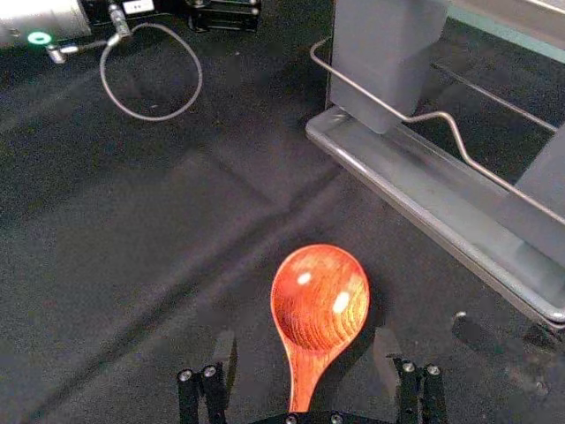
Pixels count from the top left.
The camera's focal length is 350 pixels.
Determine whether the spot at <342, 18> or the spot at <400, 140> is closer to the camera.
(A) the spot at <342, 18>
(B) the spot at <400, 140>
-> A
how far behind the spot at <341, 40>, depth-wise, is the spot at <48, 139>?
(A) 2.6 cm
(B) 8.4 cm
(C) 3.9 cm
(D) 5.7 cm
-> B
What is the depth value of the spot at <241, 360>?
(A) 35.5 cm
(B) 21.7 cm
-> B
In this photo, does the spot at <184, 351> lie less than 10 cm from the point the shot was taken from?
(A) Yes
(B) No
-> B
Could you estimate how far the spot at <242, 80> is from the camera?
(A) 65.3 cm
(B) 36.5 cm
(C) 20.4 cm
(D) 11.4 cm
-> B
